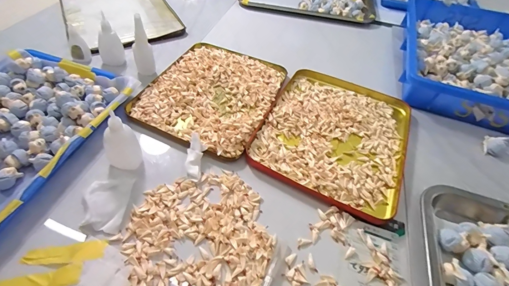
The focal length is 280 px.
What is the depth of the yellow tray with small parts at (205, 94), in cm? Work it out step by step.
Edges: (126, 110), (286, 71)
Real span ~ 28.4 cm
Span in pixels = sqrt((286 - 126)**2 + (110 - 71)**2) = 165 px
Distance from the camera = focal length * real span / span in pixels = 280 * 28.4 / 165 = 48.2 cm
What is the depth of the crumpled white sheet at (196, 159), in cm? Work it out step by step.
Edges: (198, 134), (191, 178)
Real span ~ 6.1 cm
Span in pixels = sqrt((198 - 191)**2 + (178 - 134)**2) = 45 px
Distance from the camera = focal length * real span / span in pixels = 280 * 6.1 / 45 = 38.0 cm
